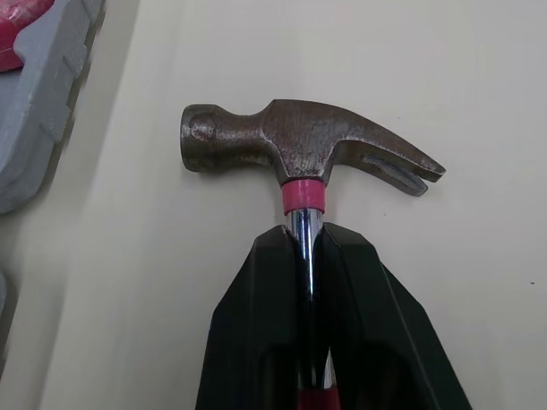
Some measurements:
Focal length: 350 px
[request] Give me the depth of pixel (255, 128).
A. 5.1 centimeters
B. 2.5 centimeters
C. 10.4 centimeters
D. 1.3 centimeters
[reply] C.
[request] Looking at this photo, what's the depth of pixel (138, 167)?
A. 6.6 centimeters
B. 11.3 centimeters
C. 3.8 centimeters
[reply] B.
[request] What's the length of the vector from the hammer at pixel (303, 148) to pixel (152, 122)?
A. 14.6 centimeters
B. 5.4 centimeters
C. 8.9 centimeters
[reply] B.
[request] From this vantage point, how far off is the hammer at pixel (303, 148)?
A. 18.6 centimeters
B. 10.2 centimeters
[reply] B.
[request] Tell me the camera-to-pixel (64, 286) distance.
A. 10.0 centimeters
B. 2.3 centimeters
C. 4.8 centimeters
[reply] A.
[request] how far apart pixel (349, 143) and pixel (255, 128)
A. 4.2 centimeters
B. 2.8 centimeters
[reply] B.
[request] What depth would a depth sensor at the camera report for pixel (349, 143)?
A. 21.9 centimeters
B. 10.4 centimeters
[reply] B.
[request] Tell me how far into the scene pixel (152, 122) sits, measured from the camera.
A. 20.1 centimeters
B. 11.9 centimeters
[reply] B.
